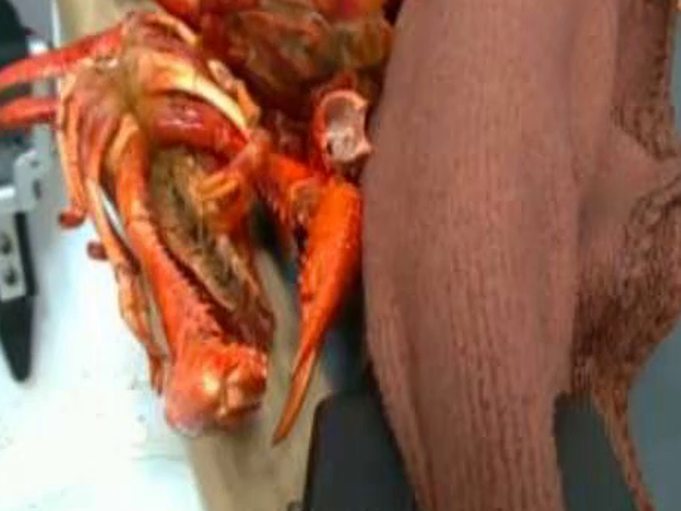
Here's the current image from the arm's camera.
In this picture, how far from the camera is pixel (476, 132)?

11.6 centimetres

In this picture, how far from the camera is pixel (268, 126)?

17.7 centimetres

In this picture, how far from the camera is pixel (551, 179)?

11.8 centimetres

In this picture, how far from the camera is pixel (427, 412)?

9.9 centimetres

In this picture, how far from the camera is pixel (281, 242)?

17.0 centimetres

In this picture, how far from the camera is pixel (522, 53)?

12.5 centimetres

